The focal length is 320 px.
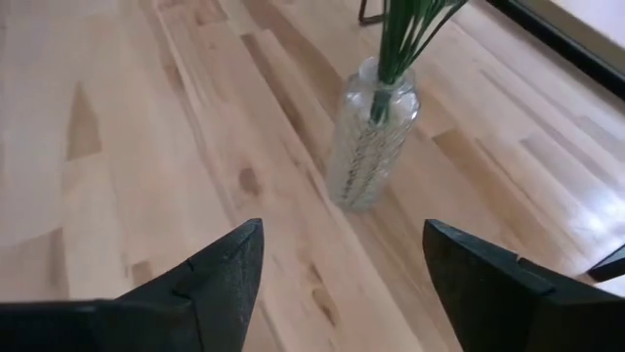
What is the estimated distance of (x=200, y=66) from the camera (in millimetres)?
386

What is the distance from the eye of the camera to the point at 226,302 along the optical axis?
0.07 meters

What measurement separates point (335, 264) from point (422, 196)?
0.11 meters

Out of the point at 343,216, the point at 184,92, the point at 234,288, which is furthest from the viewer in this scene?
the point at 184,92

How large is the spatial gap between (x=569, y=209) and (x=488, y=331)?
12.52 inches

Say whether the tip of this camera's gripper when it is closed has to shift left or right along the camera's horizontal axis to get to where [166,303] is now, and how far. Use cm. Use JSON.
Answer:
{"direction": "left", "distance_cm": 3.7}

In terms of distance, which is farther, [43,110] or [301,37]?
[301,37]

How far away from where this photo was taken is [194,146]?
1.045 feet

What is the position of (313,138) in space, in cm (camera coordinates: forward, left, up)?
(33.6, 0.6, 3.9)

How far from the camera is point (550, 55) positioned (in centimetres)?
44.8

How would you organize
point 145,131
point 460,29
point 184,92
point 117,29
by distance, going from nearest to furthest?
point 145,131 < point 184,92 < point 117,29 < point 460,29

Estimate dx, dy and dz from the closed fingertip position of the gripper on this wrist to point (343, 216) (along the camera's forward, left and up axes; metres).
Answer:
(0.180, -0.011, -0.019)

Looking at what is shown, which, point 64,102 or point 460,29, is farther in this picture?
point 460,29

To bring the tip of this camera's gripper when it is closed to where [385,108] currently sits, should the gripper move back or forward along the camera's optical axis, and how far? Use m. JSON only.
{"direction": "forward", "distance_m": 0.092}

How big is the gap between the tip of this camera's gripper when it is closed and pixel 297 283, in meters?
0.16

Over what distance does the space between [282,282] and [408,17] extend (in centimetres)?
20.4

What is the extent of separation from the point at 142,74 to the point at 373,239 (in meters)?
0.32

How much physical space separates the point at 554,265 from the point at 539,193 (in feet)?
0.25

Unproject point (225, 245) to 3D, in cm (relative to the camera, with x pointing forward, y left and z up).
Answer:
(8.3, 2.5, -1.8)

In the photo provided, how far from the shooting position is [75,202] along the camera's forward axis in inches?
10.83

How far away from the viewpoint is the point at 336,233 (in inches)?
11.00

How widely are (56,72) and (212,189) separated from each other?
0.25 metres

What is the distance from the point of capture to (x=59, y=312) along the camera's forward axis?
0.03 meters

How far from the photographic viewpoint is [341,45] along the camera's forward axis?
0.43 m

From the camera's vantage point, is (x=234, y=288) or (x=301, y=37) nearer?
(x=234, y=288)

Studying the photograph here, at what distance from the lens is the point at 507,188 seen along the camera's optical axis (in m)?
0.32

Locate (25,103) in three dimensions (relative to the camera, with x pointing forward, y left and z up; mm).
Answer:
(332, 312, 76)
